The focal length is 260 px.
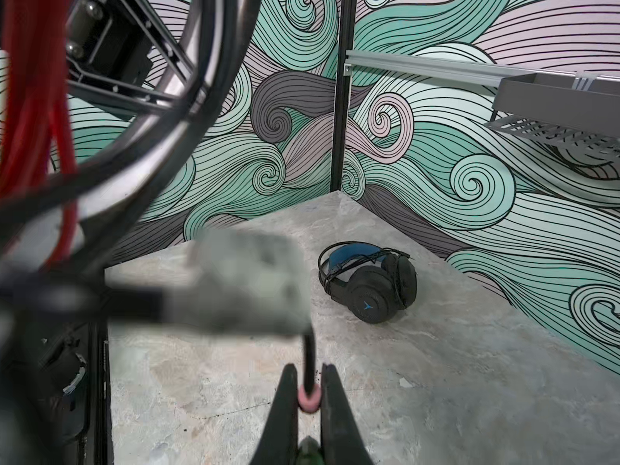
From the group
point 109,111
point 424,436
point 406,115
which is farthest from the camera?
point 406,115

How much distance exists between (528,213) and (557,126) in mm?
242

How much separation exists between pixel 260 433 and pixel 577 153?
0.639 meters

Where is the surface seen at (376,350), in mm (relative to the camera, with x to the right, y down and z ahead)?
(119, 198, 473)

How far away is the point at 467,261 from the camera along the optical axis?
0.639m

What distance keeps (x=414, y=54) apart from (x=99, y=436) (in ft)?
2.862

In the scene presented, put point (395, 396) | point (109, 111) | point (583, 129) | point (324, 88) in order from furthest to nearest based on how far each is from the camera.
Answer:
1. point (324, 88)
2. point (395, 396)
3. point (583, 129)
4. point (109, 111)

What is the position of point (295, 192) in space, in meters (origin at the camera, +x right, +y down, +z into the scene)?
(-0.049, -0.131, 0.906)

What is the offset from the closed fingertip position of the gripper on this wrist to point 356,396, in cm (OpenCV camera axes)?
(7.4, 19.1, 31.9)

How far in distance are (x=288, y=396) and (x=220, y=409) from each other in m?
0.401

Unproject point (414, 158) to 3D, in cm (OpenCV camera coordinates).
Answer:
(27.3, -18.1, 68.5)

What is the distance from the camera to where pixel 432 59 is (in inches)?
21.77

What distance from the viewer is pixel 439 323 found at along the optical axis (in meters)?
0.519

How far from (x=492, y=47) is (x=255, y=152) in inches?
22.61

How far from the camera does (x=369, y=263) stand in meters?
0.582

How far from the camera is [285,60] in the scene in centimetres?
68.0

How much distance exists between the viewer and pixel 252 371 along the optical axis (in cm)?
43.9

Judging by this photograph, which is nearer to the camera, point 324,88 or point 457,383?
point 457,383

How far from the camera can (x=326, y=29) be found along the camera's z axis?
0.700 m

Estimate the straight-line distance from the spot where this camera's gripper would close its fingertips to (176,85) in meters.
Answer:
0.153

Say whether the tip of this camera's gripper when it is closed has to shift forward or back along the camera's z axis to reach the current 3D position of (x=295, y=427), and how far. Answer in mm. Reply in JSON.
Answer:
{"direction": "back", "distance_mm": 22}

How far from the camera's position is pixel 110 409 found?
0.395 metres

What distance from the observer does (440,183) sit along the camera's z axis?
645mm

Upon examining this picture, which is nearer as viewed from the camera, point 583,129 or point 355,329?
point 583,129

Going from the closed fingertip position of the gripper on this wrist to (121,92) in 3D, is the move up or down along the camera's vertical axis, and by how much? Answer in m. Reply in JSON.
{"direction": "up", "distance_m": 0.120}

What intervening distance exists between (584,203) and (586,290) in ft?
0.487
